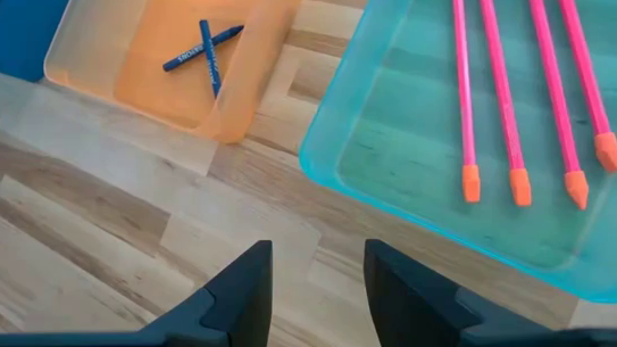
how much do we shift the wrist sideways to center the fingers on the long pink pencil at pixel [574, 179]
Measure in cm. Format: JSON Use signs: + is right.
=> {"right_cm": 18}
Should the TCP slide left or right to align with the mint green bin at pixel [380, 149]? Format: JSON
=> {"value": "right"}
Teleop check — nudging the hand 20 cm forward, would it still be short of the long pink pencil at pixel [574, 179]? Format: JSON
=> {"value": false}
